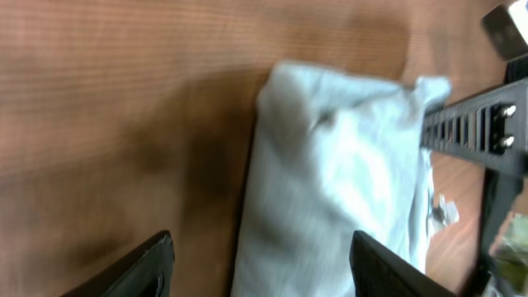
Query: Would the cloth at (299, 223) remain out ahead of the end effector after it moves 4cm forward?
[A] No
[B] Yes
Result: A
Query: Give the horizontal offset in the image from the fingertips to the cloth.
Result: 1.6cm right
